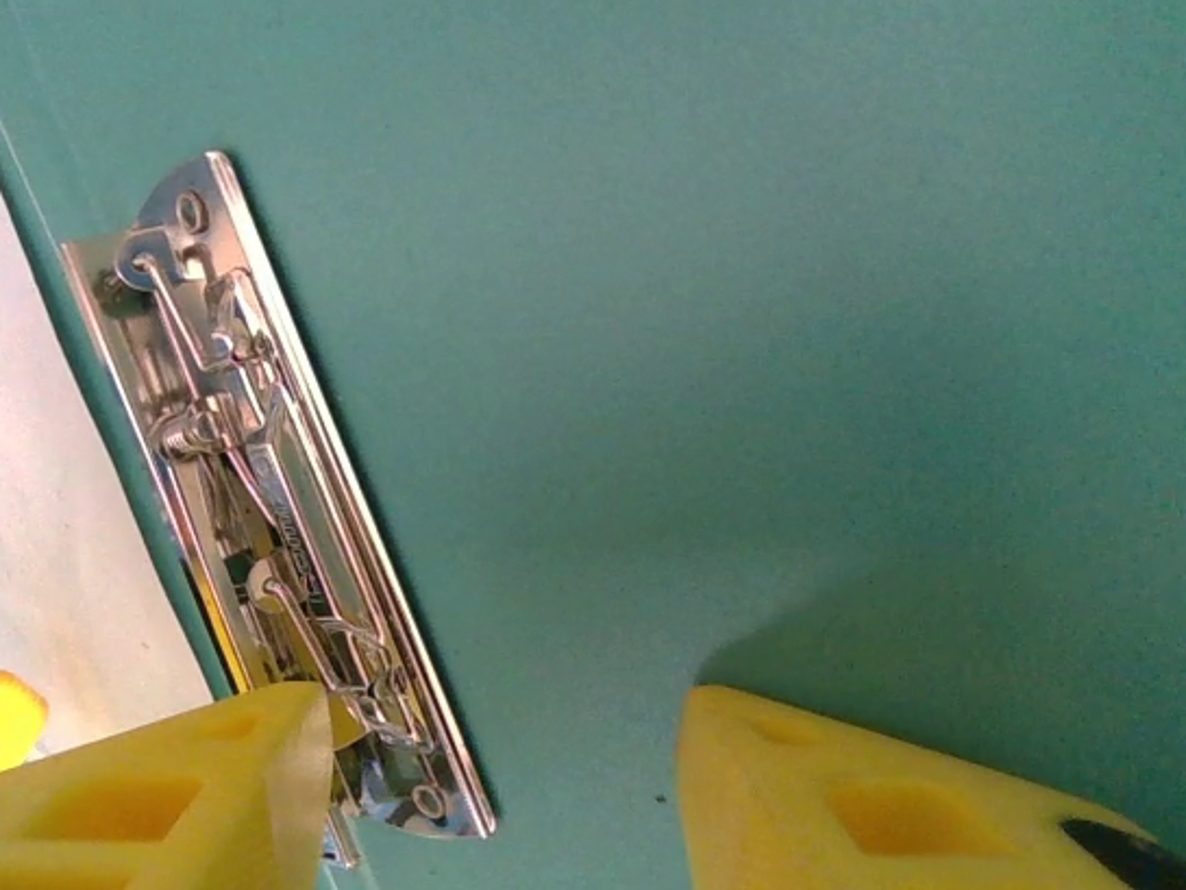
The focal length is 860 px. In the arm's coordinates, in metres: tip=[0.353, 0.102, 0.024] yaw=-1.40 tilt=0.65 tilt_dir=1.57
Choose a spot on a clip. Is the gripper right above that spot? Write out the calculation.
Clip: at (273, 490)
Where the gripper would land: (548, 687)
Error right in the image ≈ -0.041 m
Error up in the image ≈ 0.015 m
Image right, in the arm's axes = (cos(yaw), sin(yaw)) = (cos(-1.40), sin(-1.40)) = (0.170, -0.985)
Image up, in the arm's axes = (-sin(yaw), cos(yaw)) = (0.985, 0.170)
Move = error right × image right + error up × image up = -0.041 × (0.170, -0.985) + 0.015 × (0.985, 0.170) = (0.008, 0.043) m
Target = tip + move = (0.353, 0.102) + (0.008, 0.043) = (0.361, 0.145) m
Distance to move = √(0.008² + 0.043²) = 0.044 m
Lined up (within 0.02 m)? 0.044 ≥ 0.02, so no
